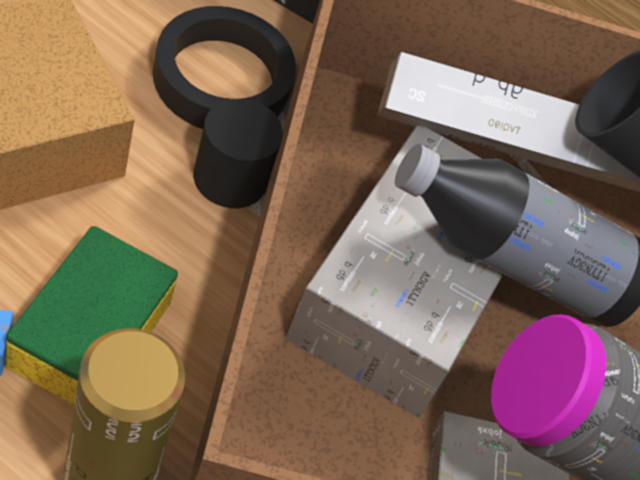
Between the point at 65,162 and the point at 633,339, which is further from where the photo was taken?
the point at 633,339

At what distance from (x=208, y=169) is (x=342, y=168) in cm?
10.9

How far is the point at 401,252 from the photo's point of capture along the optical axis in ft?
2.69

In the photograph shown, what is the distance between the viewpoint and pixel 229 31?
3.176 ft

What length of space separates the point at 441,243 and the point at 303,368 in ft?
0.39

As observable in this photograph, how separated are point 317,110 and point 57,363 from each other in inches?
11.84

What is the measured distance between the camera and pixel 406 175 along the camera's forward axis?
790 millimetres

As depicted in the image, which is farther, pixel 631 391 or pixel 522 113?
pixel 522 113

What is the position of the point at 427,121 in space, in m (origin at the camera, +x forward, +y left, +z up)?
(0.868, -0.072, 0.079)

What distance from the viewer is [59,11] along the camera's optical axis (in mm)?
875

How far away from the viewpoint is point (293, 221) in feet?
2.93

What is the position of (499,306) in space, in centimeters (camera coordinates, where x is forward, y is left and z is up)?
(89.2, -12.3, -4.5)

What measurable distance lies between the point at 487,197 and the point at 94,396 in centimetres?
27.3

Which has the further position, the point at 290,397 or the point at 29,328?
the point at 290,397

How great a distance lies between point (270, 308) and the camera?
85.0 centimetres

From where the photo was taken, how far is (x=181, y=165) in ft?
2.96

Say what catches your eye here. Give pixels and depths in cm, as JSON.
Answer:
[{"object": "box", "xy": [395, 293], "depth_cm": 80.1}, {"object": "sponge", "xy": [87, 309], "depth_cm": 78.0}]

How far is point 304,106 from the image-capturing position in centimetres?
79.8
